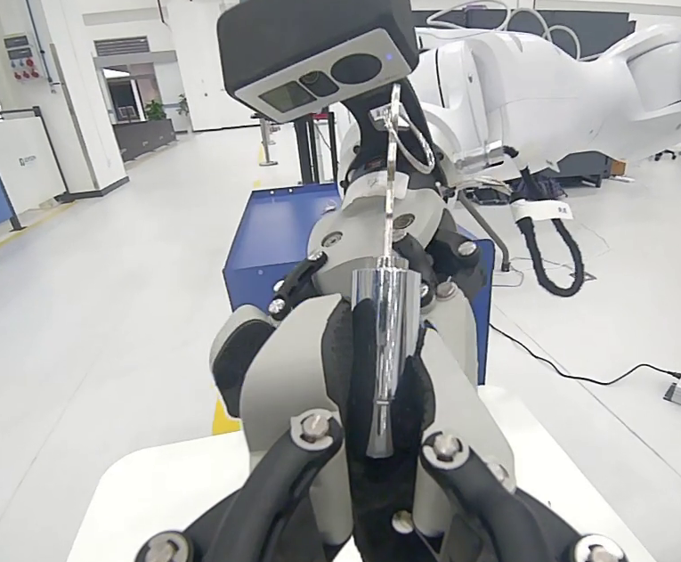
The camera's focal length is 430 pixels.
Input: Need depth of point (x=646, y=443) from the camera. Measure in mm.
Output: Approximately 1223 millimetres.
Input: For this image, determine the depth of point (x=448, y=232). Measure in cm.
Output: Approximately 20.4 centimetres.
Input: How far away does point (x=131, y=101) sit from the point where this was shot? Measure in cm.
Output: Approximately 717.7 centimetres.
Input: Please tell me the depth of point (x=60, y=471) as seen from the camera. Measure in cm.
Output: Approximately 140.7 centimetres.
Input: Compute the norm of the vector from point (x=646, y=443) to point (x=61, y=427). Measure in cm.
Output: Approximately 210.5 centimetres.
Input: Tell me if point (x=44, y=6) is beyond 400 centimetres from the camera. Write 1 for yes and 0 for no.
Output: 1
